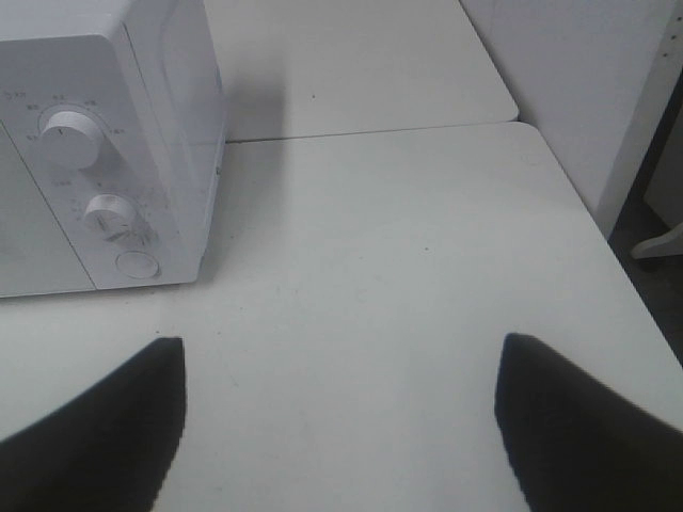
Of point 193,191 and point 98,163, the lower depth value goes to point 98,163.
From the plain white wall @ 576,64 to point 193,191 it is 421 millimetres.
The plain white wall @ 576,64 lies at roughly 574 millimetres from the camera.
The distance from the camera to point 113,125 is 374 millimetres.
The distance of point 271,392 from point 98,163 is about 219 millimetres.
Measured in 3D, the distance from point 219,353 to point 113,125 is 203 millimetres.
